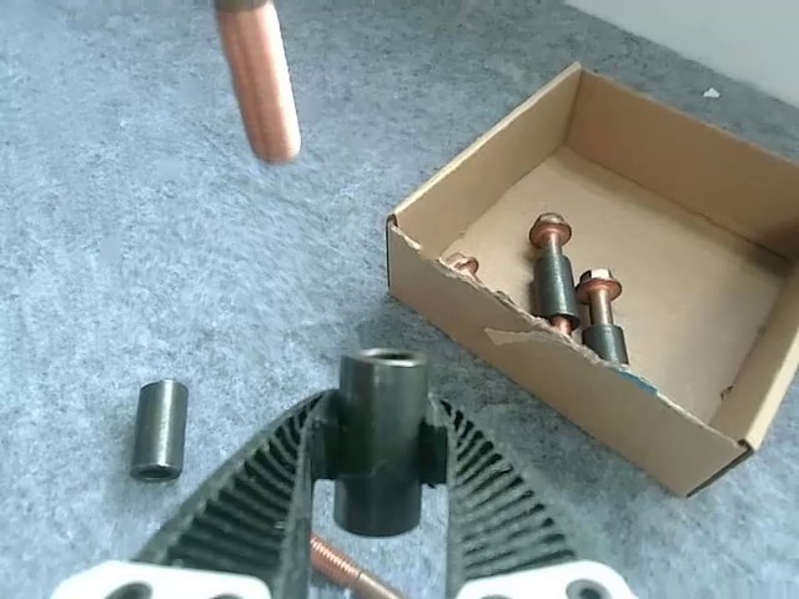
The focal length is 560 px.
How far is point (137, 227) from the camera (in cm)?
28.9
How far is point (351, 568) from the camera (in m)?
0.194
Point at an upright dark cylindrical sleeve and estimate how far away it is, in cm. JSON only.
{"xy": [380, 457], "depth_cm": 11.4}
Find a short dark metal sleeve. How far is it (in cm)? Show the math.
Position in the image: (161, 428)
Edges: (155, 480), (164, 379)
Apparent span = √((164 - 155)² + (480 - 379)²) = 101 px
Physical span ≈ 3.8 cm
Depth = focal length · physical span / apparent span = 560 · 3.8 / 101 = 21.1 cm
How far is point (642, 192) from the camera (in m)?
0.317
